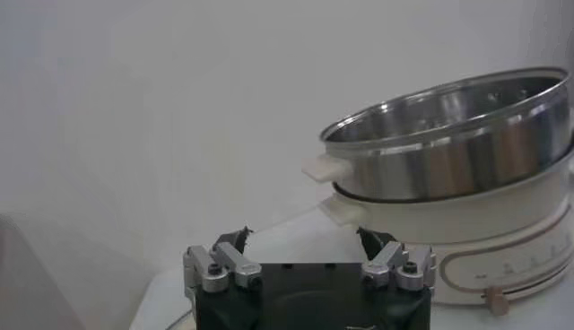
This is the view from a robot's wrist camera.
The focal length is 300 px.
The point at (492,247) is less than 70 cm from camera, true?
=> Yes.
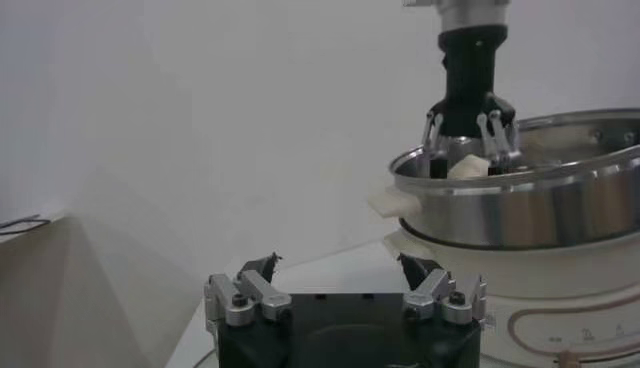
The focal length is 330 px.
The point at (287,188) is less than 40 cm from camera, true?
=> No.
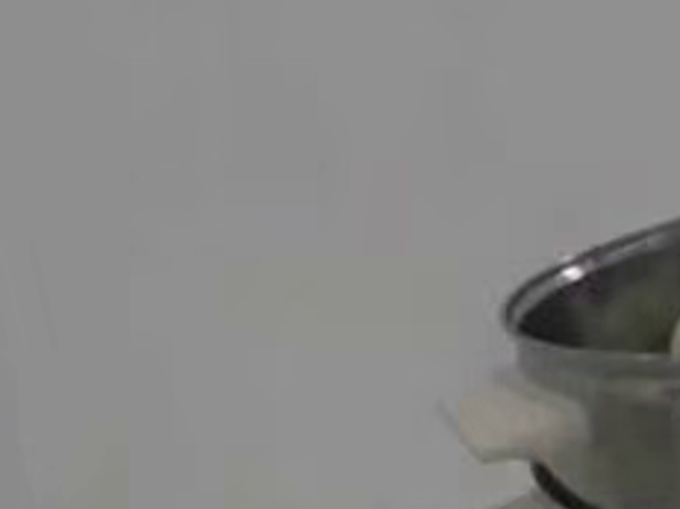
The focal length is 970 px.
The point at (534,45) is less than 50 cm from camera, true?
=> No.
